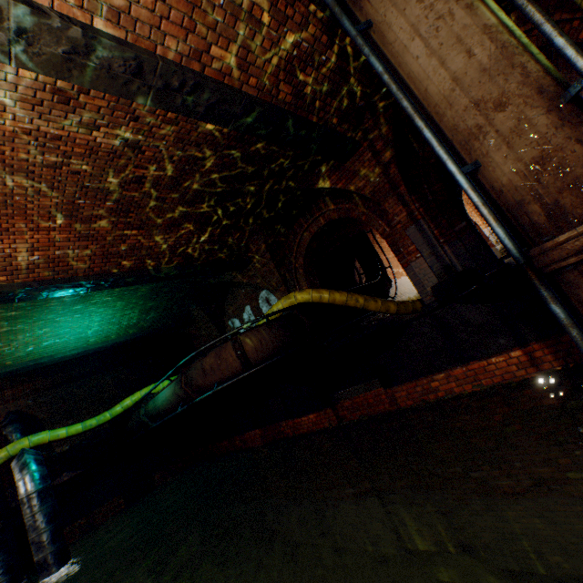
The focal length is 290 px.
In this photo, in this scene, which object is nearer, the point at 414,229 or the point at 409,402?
the point at 409,402

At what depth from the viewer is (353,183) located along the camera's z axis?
7.54 m

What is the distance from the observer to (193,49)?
11.6 feet

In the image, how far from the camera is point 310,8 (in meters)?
3.96

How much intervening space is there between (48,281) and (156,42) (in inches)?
203

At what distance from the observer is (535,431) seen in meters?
4.58

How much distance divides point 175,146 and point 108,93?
146 centimetres

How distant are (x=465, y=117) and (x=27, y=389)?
54.0 feet

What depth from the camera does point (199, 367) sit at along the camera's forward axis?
7.54 metres

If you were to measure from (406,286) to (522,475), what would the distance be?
13.1 meters

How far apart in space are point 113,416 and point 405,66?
13505 millimetres

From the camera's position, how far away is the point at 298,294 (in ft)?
27.7

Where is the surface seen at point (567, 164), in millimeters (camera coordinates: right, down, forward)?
(2345, -1081, 2480)

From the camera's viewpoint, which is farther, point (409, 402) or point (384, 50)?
point (409, 402)

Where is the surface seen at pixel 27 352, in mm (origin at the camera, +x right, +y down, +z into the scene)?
(-7973, 1831, 8812)

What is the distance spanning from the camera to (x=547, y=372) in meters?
4.34

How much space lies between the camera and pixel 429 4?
9.62 feet

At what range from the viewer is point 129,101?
3715 millimetres

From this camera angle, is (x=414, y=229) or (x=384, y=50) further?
(x=414, y=229)

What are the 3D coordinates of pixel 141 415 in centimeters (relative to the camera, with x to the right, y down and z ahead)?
(-546, 453, 1062)

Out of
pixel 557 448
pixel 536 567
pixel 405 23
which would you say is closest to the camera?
pixel 405 23

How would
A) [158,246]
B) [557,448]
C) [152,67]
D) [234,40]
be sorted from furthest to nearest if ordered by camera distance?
[158,246], [557,448], [234,40], [152,67]

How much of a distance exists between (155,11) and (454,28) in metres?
3.06
